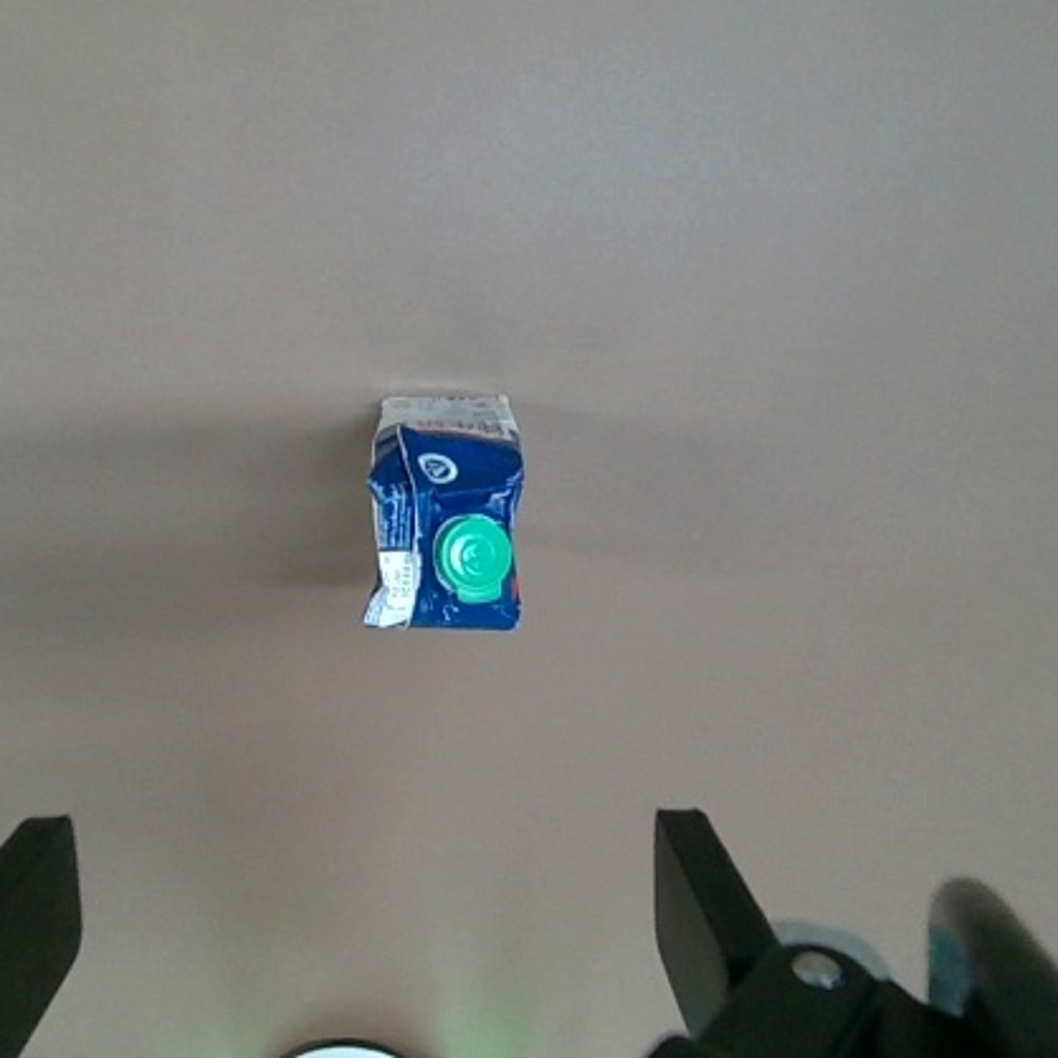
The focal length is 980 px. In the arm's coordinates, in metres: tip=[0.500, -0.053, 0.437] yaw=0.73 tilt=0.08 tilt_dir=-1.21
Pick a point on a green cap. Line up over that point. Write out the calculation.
Green cap: at (472, 550)
Spot straight below the gripper: (415, 506)
Gap right in the picture ≈ 0.022 m
Gap up in the picture ≈ -0.017 m
Picture right, in the arm's axes = (cos(yaw), sin(yaw)) = (cos(0.73), sin(0.73)) = (0.745, 0.667)
Picture up, in the arm's axes = (-sin(yaw), cos(yaw)) = (-0.667, 0.745)
Move = gap right × picture right + gap up × picture up = 0.022 × (0.745, 0.667) + (-0.017) × (-0.667, 0.745) = (0.028, 0.002) m
Target = tip + move = (0.500, -0.053) + (0.028, 0.002) = (0.528, -0.051) m
Length of the move = √(0.028² + 0.002²) = 0.028 m
Lined up to begin with (within 0.02 m)? 0.028 ≥ 0.02, so no
